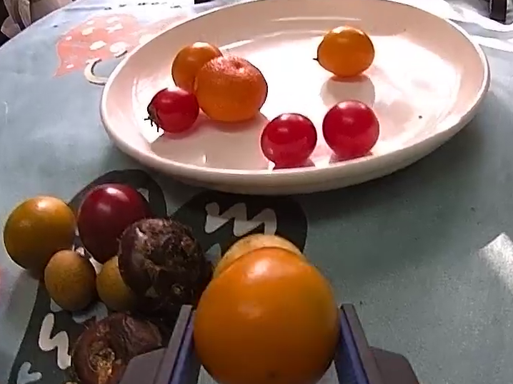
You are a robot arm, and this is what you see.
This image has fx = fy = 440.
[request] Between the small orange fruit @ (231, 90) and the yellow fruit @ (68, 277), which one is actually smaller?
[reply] yellow fruit
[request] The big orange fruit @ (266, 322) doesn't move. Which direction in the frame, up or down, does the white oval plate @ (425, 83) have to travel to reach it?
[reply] down
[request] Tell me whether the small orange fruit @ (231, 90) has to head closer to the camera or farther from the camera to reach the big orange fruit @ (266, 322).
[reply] closer
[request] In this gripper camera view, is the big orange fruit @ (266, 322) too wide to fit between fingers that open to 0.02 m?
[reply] Yes
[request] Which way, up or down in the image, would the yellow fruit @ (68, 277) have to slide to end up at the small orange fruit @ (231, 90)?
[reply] up
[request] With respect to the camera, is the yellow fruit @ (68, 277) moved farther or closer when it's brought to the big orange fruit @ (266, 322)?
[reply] closer
